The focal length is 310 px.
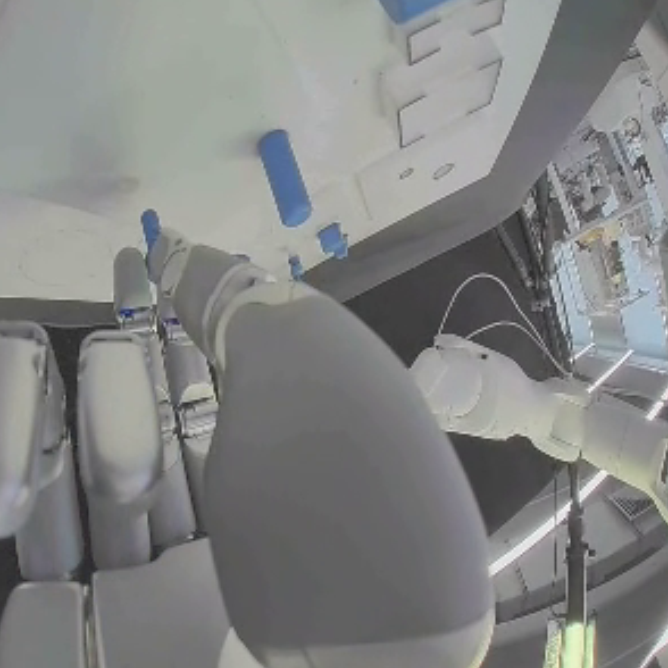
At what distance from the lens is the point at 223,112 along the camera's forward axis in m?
0.127

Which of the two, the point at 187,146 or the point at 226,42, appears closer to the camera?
the point at 226,42

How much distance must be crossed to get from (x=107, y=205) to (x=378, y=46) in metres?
0.160

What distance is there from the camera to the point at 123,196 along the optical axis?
0.446 feet

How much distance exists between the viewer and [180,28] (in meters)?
0.080

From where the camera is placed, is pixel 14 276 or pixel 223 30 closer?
pixel 223 30

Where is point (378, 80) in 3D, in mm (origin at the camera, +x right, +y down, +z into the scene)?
(30, -112, 153)

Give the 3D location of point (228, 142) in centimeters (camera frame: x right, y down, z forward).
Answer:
(-5.2, -8.3, 14.5)

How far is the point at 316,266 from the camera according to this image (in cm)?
43.7

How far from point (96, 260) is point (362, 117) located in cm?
19.9

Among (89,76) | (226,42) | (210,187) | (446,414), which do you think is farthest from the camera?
(446,414)

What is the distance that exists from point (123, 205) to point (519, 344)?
0.867m

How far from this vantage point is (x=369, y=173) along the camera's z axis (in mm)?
241

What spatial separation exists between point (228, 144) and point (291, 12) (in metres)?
0.068

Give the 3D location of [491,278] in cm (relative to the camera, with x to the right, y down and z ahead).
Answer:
(41.7, -11.5, 76.7)

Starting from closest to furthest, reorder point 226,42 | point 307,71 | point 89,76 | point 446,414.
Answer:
point 89,76 < point 226,42 < point 307,71 < point 446,414

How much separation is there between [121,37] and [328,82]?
10.1 centimetres

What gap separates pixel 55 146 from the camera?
3.30 inches

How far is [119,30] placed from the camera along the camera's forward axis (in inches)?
2.63

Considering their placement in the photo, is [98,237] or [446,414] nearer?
[98,237]

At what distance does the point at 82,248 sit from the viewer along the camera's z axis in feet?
0.505

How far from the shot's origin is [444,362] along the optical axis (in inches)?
16.83

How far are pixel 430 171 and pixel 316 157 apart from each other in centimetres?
13.3
